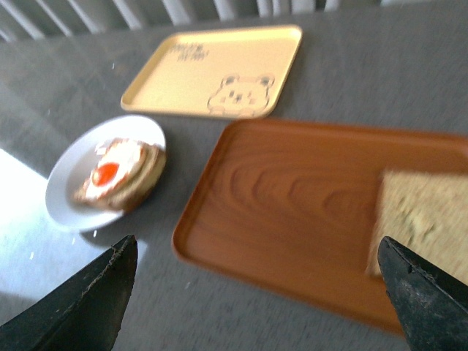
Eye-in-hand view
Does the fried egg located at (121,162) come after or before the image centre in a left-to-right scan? before
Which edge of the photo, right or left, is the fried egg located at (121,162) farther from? right
